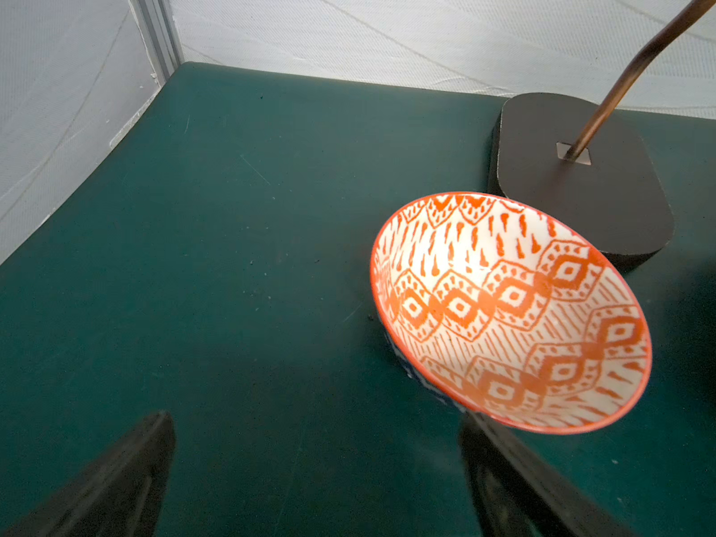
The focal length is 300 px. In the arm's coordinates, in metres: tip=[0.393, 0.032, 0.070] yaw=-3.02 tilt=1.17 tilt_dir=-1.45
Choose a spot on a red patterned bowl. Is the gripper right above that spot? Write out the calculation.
Red patterned bowl: at (511, 314)
Going straight down, the gripper lands at: (319, 465)
Error right in the picture: about 0.104 m
Error up in the picture: about 0.063 m
Picture right, in the arm's axes = (cos(yaw), sin(yaw)) = (cos(-3.02), sin(-3.02)) = (-0.993, -0.121)
Picture up, in the arm's axes = (-sin(yaw), cos(yaw)) = (0.121, -0.993)
Move = error right * picture right + error up * picture up = 0.104 * (-0.993, -0.121) + 0.063 * (0.121, -0.993) = (-0.096, -0.075) m
Goal = tip + move = (0.393, 0.032) + (-0.096, -0.075) = (0.297, -0.043) m
Distance to move = sqrt((-0.096)^2 + (-0.075)^2) = 0.122 m
Lined up (within 0.02 m)? 0.122 >= 0.02, so no
